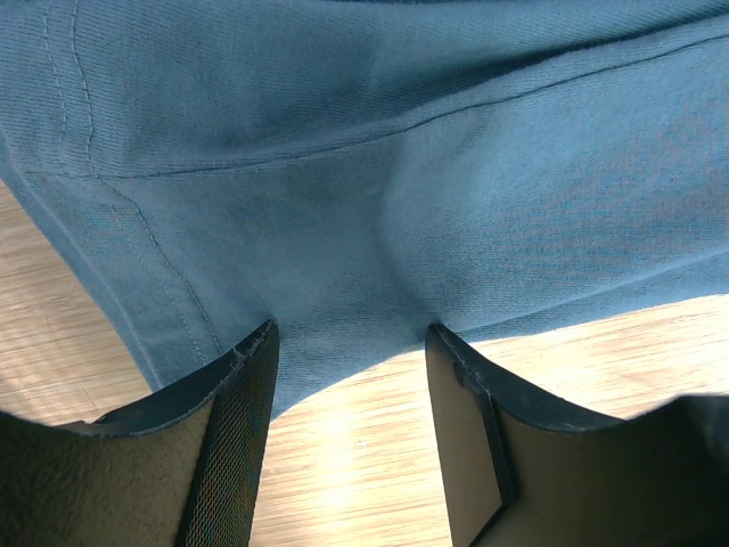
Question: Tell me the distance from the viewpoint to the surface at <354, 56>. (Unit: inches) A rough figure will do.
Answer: 4 in.

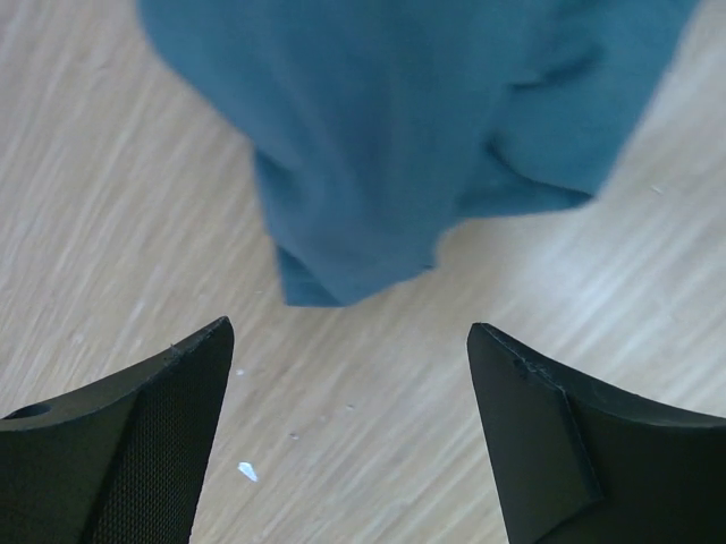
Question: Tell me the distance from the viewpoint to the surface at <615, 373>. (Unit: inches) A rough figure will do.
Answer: 9 in.

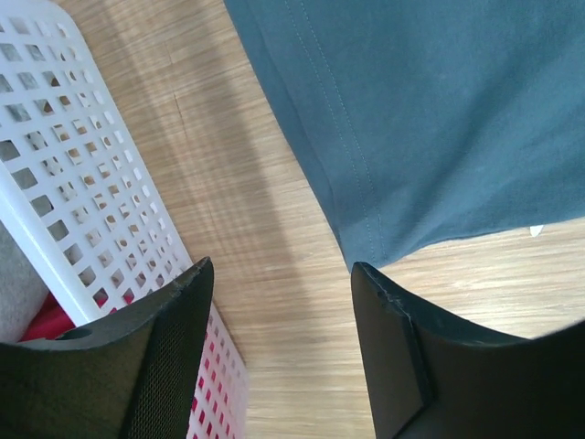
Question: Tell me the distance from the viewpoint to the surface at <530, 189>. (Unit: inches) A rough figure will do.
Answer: 7 in.

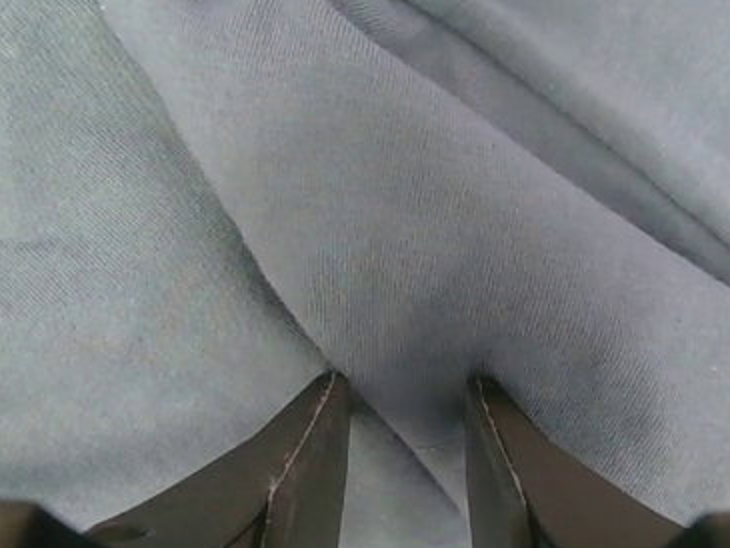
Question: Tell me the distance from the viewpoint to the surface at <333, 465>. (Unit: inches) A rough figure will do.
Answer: 5 in.

